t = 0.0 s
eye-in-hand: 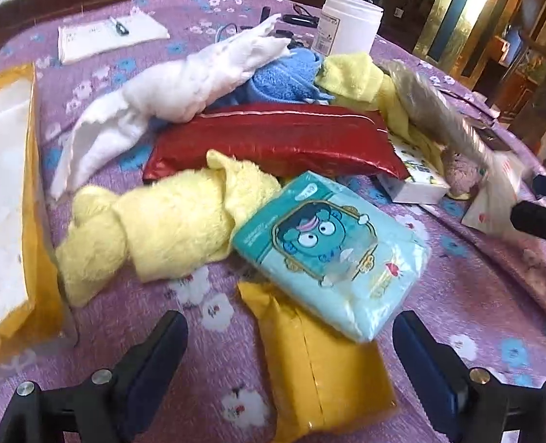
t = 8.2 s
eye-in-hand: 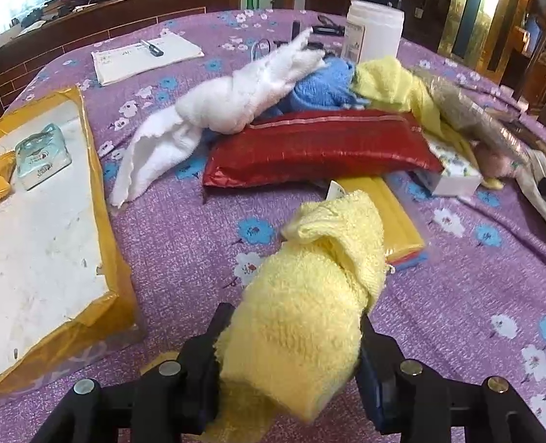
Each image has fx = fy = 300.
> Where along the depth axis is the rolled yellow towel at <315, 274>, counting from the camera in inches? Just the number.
3.7
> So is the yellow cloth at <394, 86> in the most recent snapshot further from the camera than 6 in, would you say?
Yes
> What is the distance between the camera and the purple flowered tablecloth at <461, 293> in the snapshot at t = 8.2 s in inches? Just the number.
6.2
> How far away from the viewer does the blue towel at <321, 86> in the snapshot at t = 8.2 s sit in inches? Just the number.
8.6
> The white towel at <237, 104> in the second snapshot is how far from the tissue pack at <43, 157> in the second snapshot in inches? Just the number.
7.3
